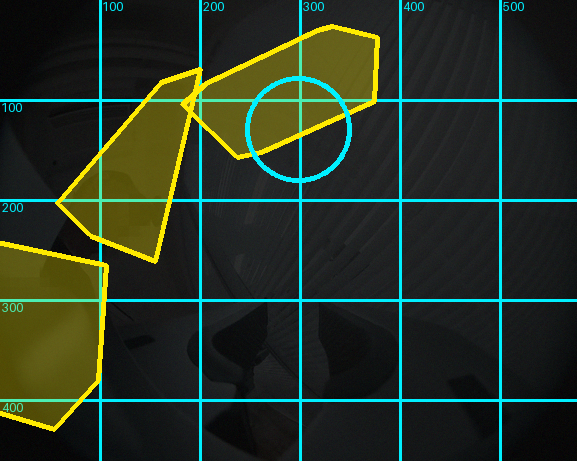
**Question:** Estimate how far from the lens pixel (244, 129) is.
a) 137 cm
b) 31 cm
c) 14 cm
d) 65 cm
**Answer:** b

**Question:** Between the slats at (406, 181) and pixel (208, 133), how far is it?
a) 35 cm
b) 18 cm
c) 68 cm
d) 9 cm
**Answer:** c

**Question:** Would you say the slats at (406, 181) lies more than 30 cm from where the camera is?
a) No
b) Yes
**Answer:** a

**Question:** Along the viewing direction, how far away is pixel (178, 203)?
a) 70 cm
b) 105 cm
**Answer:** b

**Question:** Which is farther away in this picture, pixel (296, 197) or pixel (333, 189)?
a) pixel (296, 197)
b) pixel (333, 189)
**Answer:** a

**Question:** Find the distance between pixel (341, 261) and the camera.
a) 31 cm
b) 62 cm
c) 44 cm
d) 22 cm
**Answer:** d

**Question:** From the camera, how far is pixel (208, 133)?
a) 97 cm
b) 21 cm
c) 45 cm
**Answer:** c

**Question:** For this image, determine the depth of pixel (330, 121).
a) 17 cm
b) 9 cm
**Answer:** a

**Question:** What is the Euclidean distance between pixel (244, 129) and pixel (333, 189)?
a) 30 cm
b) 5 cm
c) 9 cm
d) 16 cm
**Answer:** a

